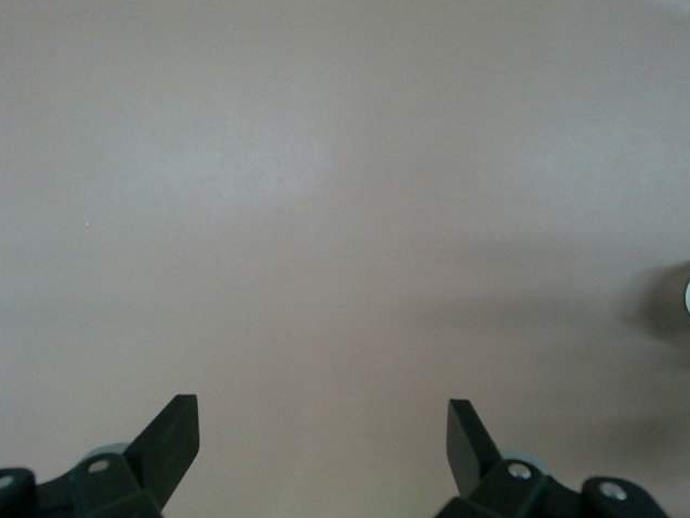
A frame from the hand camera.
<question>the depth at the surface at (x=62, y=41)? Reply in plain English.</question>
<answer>615 millimeters.</answer>
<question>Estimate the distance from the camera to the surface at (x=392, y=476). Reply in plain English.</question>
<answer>That's 661 millimeters.</answer>
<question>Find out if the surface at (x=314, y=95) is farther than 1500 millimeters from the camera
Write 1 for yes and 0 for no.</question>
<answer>0</answer>
